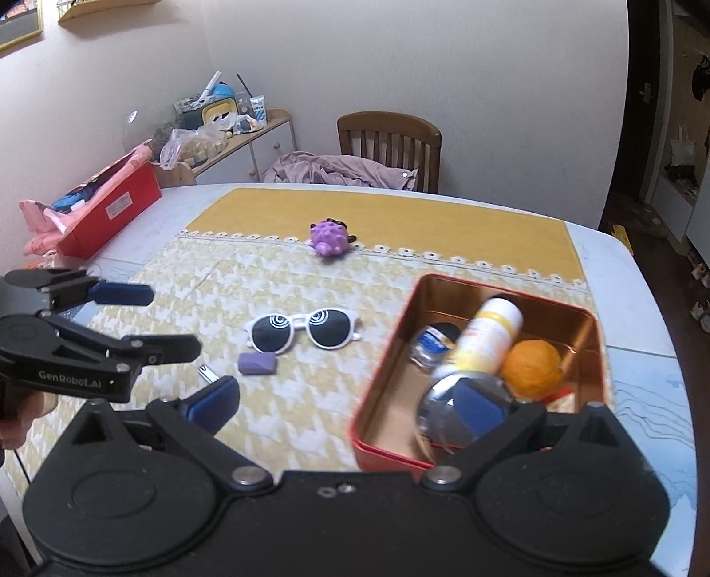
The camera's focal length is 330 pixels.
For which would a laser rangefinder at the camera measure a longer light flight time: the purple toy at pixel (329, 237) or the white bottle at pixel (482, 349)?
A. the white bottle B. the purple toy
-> B
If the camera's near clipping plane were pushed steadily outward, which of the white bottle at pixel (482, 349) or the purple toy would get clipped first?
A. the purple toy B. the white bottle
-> B
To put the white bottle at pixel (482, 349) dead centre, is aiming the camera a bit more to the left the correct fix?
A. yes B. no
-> B
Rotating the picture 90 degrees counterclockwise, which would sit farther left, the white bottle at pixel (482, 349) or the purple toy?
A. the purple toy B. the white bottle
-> A
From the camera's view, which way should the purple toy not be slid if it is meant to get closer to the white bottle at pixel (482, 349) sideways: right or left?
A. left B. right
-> A
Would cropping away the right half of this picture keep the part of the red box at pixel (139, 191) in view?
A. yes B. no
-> A
